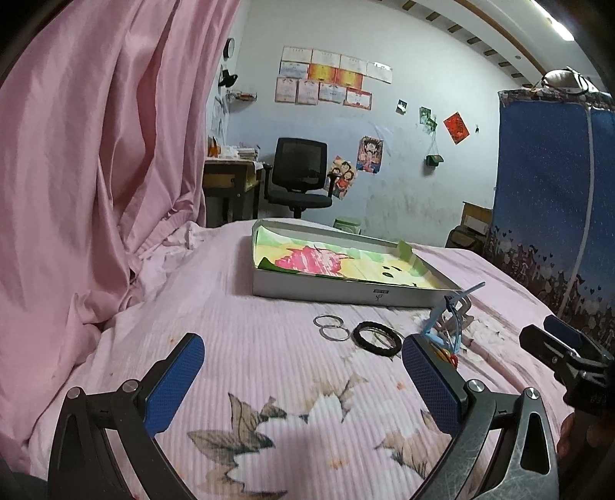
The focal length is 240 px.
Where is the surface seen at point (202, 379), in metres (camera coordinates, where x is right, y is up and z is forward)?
(-0.072, -0.079, 0.144)

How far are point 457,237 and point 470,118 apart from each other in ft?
6.247

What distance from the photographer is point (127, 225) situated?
462 mm

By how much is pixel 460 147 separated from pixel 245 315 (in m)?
3.024

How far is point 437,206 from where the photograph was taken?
2.336m

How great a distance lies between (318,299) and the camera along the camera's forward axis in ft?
0.926

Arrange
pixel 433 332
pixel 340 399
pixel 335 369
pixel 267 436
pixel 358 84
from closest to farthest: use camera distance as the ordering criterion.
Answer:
1. pixel 267 436
2. pixel 340 399
3. pixel 335 369
4. pixel 433 332
5. pixel 358 84

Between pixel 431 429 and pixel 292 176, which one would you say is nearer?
pixel 431 429

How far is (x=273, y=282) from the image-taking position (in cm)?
26.5

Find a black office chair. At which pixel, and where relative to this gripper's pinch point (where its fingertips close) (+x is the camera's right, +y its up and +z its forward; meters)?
[300,177], offset (-0.027, 0.805, 1.782)

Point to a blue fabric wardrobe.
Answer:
[554,200]

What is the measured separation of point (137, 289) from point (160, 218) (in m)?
0.371

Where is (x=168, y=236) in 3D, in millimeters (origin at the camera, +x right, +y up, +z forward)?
(-461, 108, 711)

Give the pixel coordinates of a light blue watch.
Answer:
[436, 323]

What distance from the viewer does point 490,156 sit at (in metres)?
2.108

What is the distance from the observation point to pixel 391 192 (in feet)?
7.359

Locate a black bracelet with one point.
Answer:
(379,337)

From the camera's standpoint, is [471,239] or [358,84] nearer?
[471,239]

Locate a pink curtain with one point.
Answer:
(96, 173)

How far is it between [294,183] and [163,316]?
6.211 feet

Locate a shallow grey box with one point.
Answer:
[338,294]

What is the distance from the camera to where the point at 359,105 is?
1859 mm

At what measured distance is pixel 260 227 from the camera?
1.534 feet
